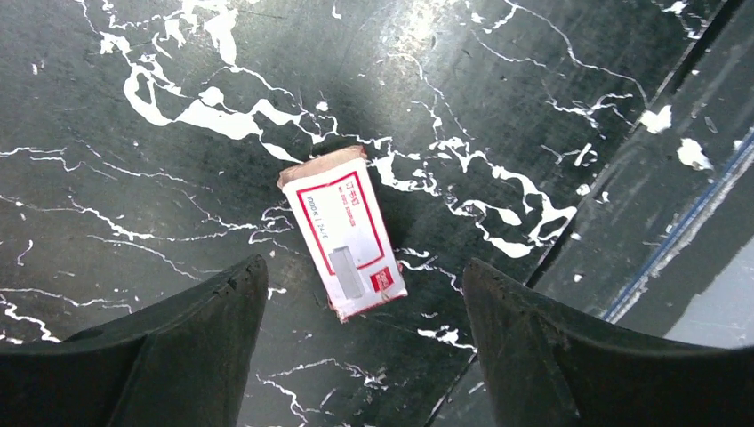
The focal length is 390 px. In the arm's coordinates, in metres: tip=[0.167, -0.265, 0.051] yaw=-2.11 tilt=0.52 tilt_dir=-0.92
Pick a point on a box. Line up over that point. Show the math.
Box: pixel (325, 186)
Where the gripper would land: (356, 244)
Gap right in the image ≈ -0.011 m
Gap up in the image ≈ 0.027 m
Image right, in the arm's axes = (cos(yaw), sin(yaw)) = (cos(-2.11), sin(-2.11)) = (-0.513, -0.858)
Image up, in the arm's axes = (-sin(yaw), cos(yaw)) = (0.858, -0.513)
Move = gap right × image right + gap up × image up = -0.011 × (-0.513, -0.858) + 0.027 × (0.858, -0.513) = (0.029, -0.004) m
Goal = tip + move = (0.167, -0.265) + (0.029, -0.004) = (0.196, -0.269) m
Length of the move = √(0.029² + (-0.004)²) = 0.029 m
Lined up already (within 0.02 m)? 0.029 ≥ 0.02, so no
